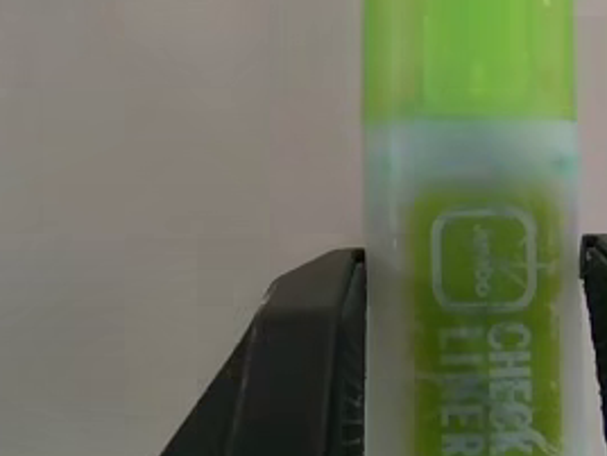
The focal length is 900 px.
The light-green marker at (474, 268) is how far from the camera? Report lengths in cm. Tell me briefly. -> The light-green marker at (474, 268) sits 8.9 centimetres from the camera.
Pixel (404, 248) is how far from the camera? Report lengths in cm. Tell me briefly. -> Pixel (404, 248) sits 9.0 centimetres from the camera.
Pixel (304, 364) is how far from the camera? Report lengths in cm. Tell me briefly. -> Pixel (304, 364) sits 7.1 centimetres from the camera.
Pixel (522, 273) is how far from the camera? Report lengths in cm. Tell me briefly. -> Pixel (522, 273) sits 8.9 centimetres from the camera.
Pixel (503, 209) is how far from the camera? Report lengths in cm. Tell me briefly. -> Pixel (503, 209) sits 9.0 centimetres from the camera.
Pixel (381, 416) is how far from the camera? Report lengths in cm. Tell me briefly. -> Pixel (381, 416) sits 8.9 centimetres from the camera.
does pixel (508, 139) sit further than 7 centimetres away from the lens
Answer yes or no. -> yes
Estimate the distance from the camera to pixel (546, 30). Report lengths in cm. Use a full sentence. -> The distance between the camera and pixel (546, 30) comes out to 9.1 centimetres.
